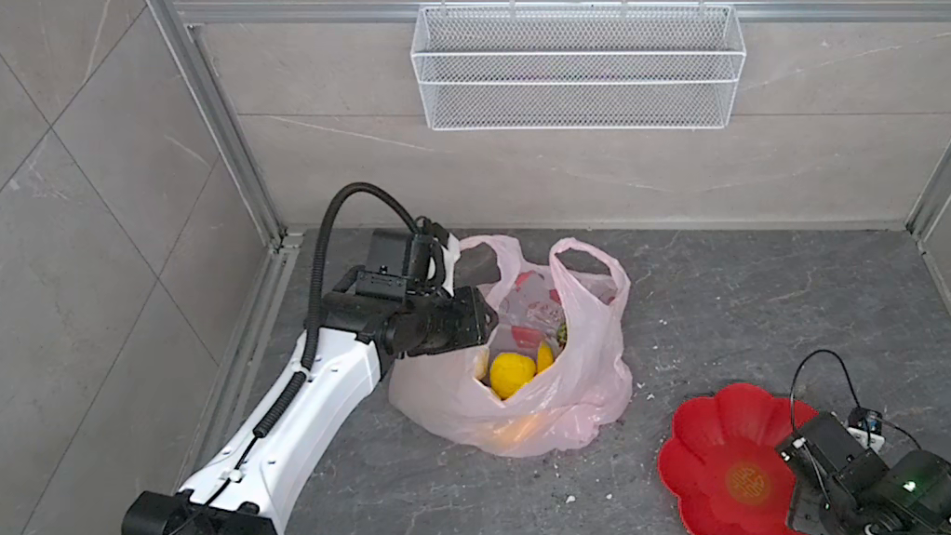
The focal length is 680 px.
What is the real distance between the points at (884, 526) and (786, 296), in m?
0.63
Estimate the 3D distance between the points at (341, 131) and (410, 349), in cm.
59.7
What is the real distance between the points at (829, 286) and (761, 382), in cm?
25.0
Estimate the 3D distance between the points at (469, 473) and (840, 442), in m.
0.51
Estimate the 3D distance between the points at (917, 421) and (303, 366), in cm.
87.0
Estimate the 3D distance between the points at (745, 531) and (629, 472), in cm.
16.8
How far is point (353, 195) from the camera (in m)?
0.67
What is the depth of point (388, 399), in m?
0.98
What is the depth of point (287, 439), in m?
0.49
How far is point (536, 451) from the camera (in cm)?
94.7
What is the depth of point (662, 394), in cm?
101.9
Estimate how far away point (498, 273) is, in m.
0.91
